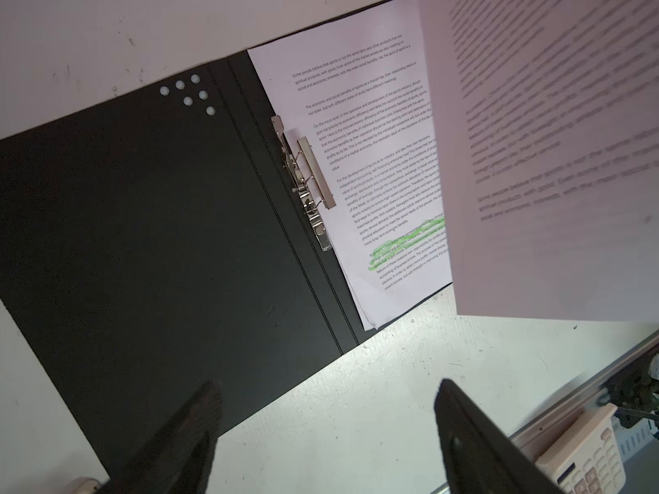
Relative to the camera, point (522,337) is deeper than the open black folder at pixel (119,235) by 12.4 centimeters.
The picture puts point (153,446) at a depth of 6.6 centimeters.
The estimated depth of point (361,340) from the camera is 30.6 centimeters.
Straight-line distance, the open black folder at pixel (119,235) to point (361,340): 25.5 centimeters.
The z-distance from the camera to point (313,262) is 29.1 centimeters.
